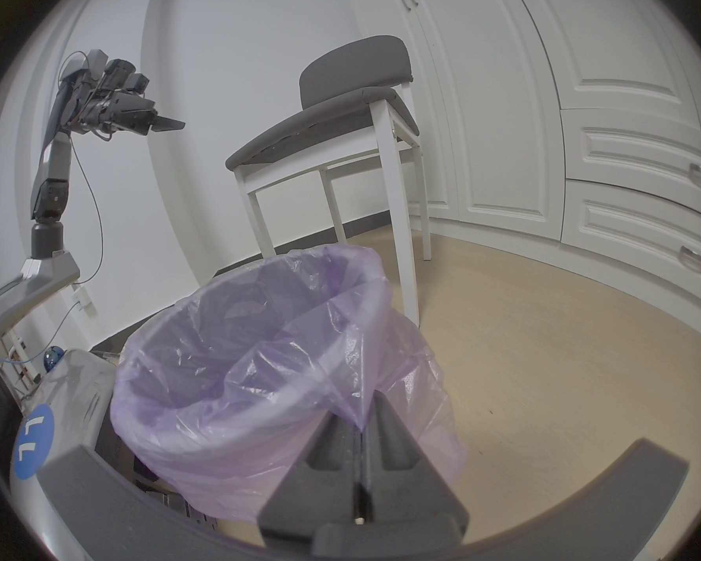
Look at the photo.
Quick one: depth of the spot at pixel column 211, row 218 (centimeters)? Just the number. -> 90.7
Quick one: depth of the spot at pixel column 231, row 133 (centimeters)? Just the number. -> 81.1
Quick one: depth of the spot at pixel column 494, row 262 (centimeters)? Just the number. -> 57.3
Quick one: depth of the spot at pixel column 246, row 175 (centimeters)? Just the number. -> 39.9
